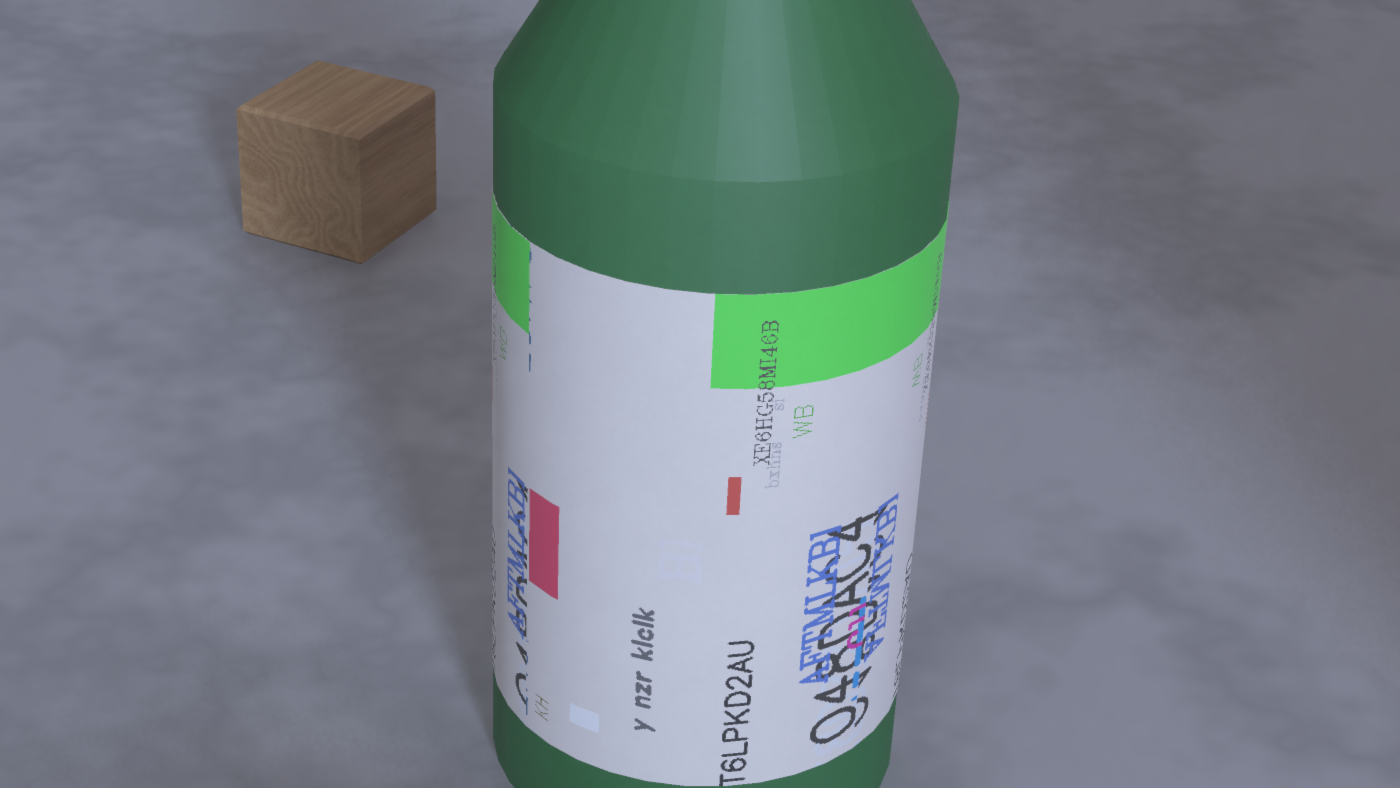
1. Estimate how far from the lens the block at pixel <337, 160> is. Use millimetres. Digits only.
521
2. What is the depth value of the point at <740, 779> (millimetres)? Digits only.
359
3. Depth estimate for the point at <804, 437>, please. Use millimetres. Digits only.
331
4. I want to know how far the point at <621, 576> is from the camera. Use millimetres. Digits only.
342
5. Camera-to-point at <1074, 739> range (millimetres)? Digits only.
396
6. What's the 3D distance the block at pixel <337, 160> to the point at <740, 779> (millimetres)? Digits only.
213
